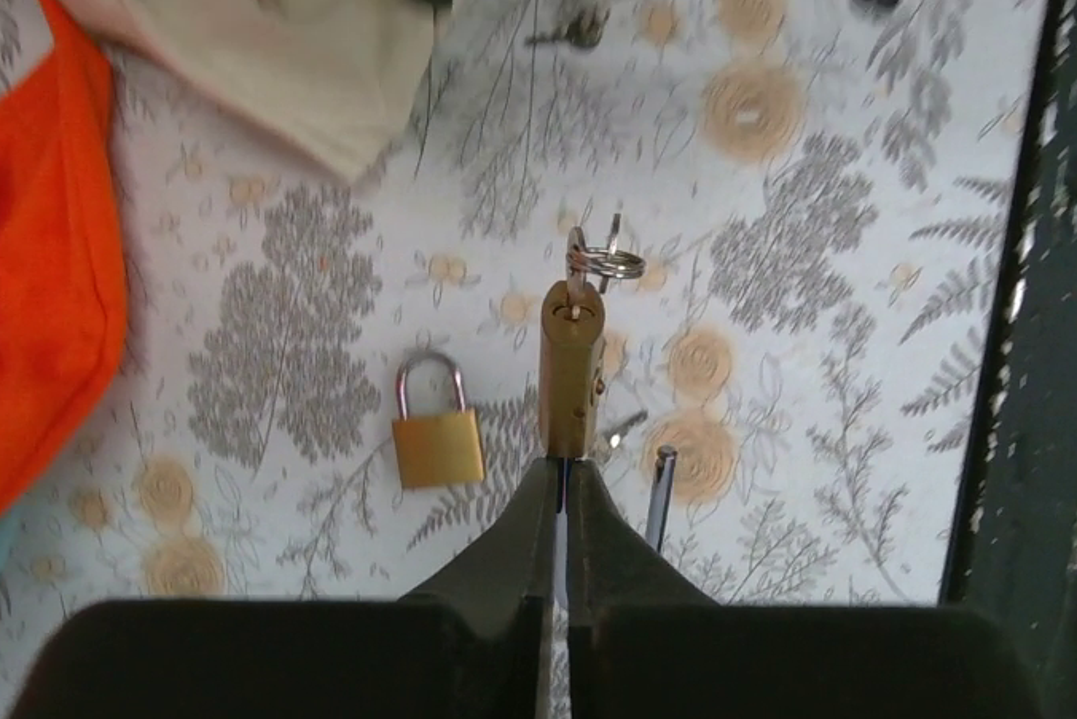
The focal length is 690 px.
Do you know how wide the brass padlock is? Use mm. Answer in JSON.
=> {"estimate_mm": 36}
What's the real length of the brass padlock, longest dimension? Use mm. Answer in JSON.
=> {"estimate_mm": 59}
Along the viewing direction, how far away is the cream garment? Use mm. Answer in JSON.
=> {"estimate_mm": 242}
